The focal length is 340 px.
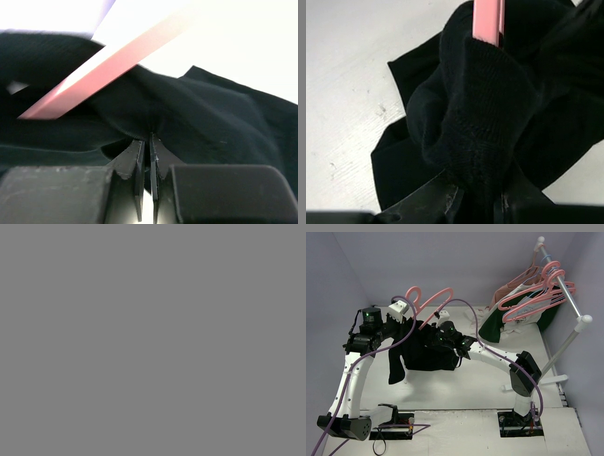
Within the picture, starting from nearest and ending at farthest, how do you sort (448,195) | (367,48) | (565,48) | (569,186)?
1. (448,195)
2. (565,48)
3. (569,186)
4. (367,48)

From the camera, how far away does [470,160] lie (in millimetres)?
101

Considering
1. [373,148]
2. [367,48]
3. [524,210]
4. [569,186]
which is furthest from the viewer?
[367,48]

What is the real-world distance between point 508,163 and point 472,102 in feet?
0.075

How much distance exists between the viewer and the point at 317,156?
1.550ft

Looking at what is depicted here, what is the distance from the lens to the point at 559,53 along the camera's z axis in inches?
8.57

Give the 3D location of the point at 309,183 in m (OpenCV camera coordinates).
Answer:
(-0.187, 0.092, 0.466)

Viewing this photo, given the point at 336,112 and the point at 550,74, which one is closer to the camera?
the point at 550,74

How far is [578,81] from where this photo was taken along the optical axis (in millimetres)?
225

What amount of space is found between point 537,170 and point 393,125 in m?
0.199

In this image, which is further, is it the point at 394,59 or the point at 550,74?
the point at 394,59

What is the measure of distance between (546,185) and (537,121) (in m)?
0.083

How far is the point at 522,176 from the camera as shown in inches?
4.11

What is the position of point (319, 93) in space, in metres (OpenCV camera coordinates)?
(-0.183, -0.025, 0.491)

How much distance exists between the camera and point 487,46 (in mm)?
105

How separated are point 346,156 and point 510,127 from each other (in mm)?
396

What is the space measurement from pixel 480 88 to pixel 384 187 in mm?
370

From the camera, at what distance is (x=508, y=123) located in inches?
4.25

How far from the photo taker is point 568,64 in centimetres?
22.0

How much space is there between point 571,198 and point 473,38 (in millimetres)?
371

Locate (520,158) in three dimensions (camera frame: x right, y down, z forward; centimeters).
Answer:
(8.4, 5.9, 43.1)

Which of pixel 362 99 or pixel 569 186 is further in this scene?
pixel 362 99

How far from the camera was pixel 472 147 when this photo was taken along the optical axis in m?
0.102
